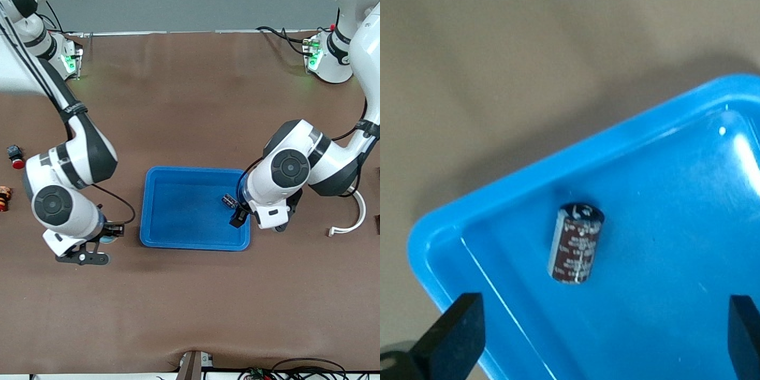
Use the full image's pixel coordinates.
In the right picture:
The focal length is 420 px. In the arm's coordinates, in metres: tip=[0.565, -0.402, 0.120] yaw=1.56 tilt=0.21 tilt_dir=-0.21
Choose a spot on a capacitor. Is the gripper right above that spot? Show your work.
Capacitor: at (575, 242)
Spot straight below the gripper: (624, 199)
Offset right in the picture ≈ -0.030 m
Offset up in the picture ≈ -0.018 m
Picture right, in the arm's axes = (cos(yaw), sin(yaw)) = (cos(1.56), sin(1.56)) = (0.011, 1.000)
Picture up, in the arm's axes = (-sin(yaw), cos(yaw)) = (-1.000, 0.011)
Move = offset right × picture right + offset up × picture up = -0.030 × (0.011, 1.000) + (-0.018) × (-1.000, 0.011) = (0.018, -0.030) m
New position = tip + move = (0.565, -0.402) + (0.018, -0.030) = (0.583, -0.432) m
Length of the move = √(0.018² + (-0.030)²) = 0.035 m
Lined up (within 0.02 m)? 0.035 ≥ 0.02, so no
